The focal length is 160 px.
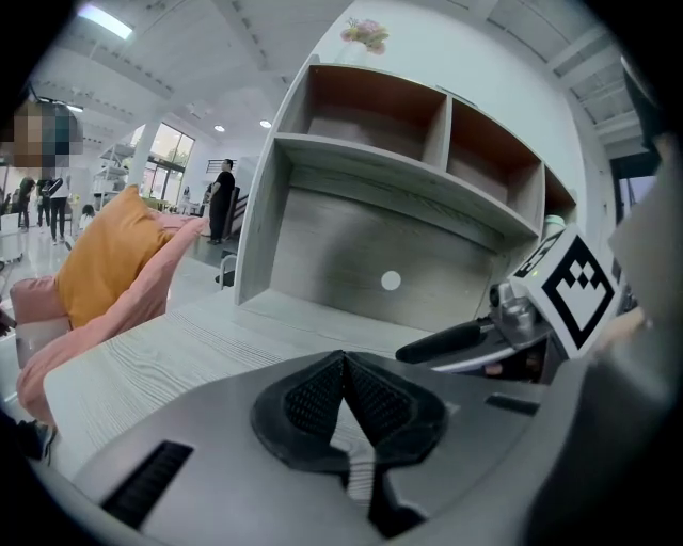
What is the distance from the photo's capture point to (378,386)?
71mm

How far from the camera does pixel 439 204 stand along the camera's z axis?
0.332 meters

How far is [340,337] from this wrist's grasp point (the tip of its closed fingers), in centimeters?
19.1

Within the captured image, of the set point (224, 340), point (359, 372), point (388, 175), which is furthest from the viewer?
point (388, 175)

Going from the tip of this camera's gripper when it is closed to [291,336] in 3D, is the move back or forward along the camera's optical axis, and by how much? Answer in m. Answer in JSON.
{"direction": "forward", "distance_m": 0.141}

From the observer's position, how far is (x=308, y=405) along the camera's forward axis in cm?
6.4

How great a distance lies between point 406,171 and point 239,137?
14.588 ft

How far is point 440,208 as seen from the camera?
0.335m

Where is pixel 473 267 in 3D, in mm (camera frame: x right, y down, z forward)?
(371, -16, 370)

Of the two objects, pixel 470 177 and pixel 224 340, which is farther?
pixel 470 177

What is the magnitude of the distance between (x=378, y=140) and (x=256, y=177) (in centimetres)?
30.8

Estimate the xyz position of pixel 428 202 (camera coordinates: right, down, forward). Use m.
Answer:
(0.211, -0.168, 0.334)

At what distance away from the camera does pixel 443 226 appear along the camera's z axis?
347mm

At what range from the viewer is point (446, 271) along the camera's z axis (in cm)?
37.9

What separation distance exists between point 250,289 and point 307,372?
300 mm

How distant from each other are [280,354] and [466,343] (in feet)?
0.746

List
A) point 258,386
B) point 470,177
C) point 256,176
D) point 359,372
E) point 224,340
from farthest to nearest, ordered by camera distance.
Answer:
point 470,177, point 256,176, point 224,340, point 359,372, point 258,386

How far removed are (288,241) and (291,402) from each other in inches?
14.91

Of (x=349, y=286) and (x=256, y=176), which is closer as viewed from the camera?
(x=256, y=176)

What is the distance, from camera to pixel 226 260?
0.991m

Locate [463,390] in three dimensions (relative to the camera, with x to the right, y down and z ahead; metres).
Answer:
(0.047, 0.044, 0.043)

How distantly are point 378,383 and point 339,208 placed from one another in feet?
1.197

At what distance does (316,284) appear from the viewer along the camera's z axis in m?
0.407

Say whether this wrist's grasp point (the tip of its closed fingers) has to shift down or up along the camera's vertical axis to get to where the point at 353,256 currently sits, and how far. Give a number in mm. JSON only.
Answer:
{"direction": "up", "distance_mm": 94}

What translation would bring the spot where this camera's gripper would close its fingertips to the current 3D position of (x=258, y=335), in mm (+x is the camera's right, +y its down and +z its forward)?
(-133, 44, 116)

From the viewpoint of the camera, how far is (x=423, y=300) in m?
0.398

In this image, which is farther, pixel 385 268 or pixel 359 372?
pixel 385 268
